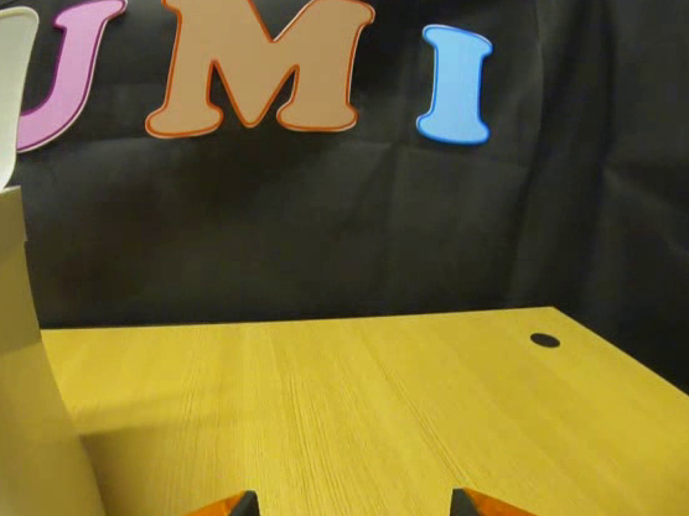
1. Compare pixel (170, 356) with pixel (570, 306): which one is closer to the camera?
Pixel (170, 356) is nearer.
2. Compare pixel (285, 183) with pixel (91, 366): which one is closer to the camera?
Pixel (91, 366) is nearer.
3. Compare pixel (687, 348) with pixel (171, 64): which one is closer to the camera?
Pixel (171, 64) is nearer.
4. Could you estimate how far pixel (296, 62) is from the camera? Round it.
Its depth is about 56 centimeters.
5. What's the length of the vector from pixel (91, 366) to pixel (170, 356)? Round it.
That's roughly 11 centimeters.
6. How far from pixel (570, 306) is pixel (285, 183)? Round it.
That's roughly 72 centimeters.
